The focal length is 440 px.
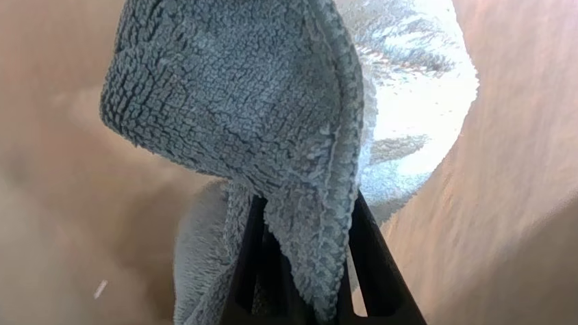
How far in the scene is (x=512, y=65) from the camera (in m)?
0.386

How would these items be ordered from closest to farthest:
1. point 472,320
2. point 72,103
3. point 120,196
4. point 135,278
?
point 72,103 < point 120,196 < point 135,278 < point 472,320

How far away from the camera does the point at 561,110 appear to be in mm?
413

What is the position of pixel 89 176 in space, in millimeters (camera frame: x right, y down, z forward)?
(-182, 12, 392)

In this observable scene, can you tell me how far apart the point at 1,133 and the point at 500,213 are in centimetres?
48.3

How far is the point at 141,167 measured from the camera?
39.4 centimetres

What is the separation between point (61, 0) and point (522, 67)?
14.64 inches

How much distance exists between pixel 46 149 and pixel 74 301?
0.625ft

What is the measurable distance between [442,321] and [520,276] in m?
0.109

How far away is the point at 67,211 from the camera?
1.335 feet

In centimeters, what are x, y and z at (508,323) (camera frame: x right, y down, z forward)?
(28.3, 20.9, 56.9)

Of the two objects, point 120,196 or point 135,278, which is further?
point 135,278

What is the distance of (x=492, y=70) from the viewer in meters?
0.388

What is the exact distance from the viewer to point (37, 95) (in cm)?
34.9

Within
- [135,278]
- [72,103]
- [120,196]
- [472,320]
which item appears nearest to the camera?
[72,103]

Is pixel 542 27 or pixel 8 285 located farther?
pixel 8 285

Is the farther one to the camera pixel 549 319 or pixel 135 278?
pixel 549 319

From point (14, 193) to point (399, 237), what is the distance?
0.382m

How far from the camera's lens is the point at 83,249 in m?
0.432

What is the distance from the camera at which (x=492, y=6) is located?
361mm

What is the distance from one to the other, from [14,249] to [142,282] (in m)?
0.130

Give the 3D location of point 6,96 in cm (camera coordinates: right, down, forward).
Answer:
(-22.8, -5.4, 34.6)

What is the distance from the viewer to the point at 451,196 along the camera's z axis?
45.2 centimetres
